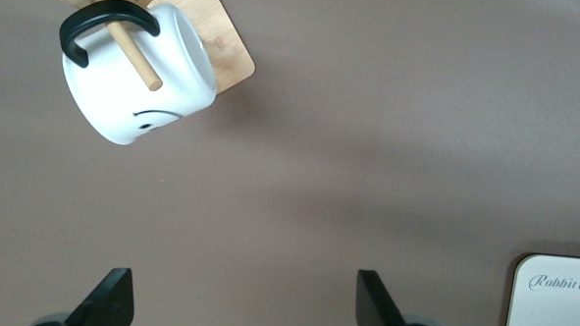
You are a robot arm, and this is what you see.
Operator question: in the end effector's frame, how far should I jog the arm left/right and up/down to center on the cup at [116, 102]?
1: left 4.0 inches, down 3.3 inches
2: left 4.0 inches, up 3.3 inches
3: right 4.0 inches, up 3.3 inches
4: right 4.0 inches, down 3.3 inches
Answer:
2
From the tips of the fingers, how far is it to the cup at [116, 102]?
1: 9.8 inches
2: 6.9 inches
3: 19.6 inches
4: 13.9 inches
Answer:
2
